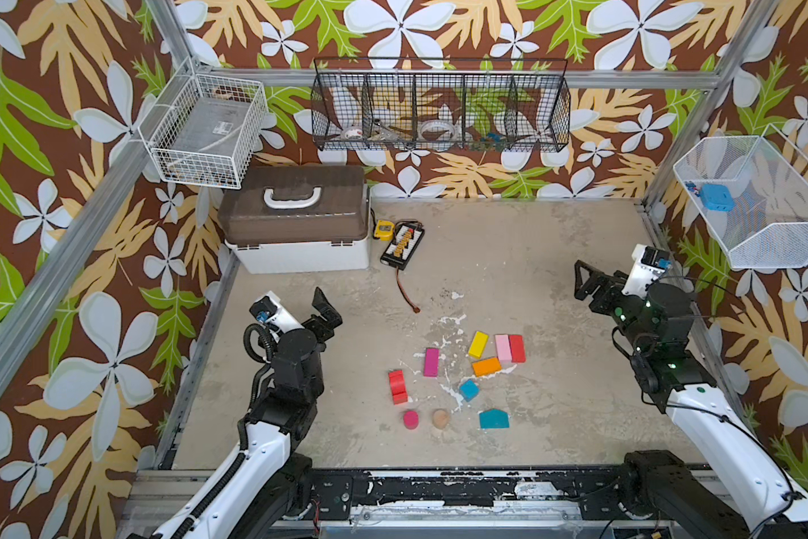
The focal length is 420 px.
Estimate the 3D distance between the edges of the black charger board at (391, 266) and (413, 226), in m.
0.131
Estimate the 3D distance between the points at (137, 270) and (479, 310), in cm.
71.8
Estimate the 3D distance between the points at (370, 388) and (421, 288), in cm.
27.1
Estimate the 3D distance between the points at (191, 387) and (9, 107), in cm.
63.6
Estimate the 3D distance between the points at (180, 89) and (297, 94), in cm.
24.6
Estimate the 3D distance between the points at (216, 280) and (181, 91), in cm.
46.9
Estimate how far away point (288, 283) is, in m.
1.058
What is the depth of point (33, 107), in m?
0.567
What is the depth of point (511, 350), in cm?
92.4
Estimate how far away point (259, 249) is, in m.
0.949
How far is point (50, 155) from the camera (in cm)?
58.8
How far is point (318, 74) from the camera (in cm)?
92.2
